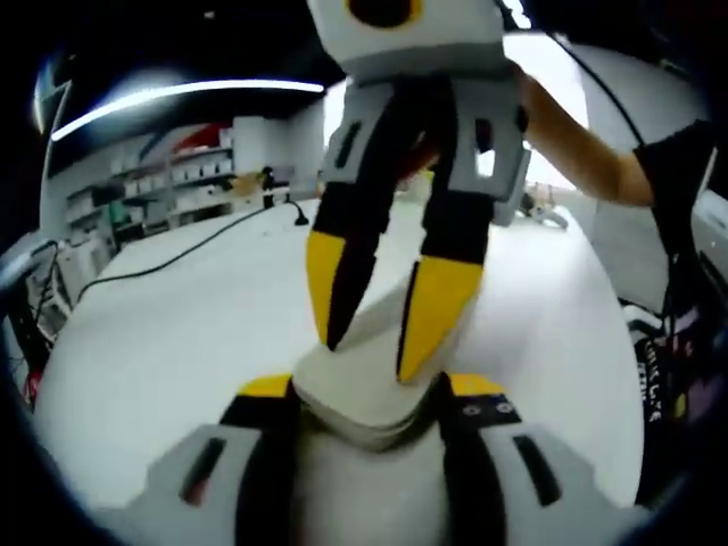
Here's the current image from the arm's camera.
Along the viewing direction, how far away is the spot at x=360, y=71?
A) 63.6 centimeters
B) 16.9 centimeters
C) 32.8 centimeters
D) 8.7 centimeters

D)

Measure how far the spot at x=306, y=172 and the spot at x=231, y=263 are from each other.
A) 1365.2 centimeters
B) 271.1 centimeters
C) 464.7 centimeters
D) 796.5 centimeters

C)

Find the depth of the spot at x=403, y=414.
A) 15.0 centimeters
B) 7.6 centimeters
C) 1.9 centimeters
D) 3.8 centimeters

B)

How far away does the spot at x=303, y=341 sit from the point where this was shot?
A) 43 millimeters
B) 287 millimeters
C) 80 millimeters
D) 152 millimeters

D)

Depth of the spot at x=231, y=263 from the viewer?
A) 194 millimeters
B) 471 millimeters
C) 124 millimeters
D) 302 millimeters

D)

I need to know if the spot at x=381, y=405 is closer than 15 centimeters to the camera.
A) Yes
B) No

A)

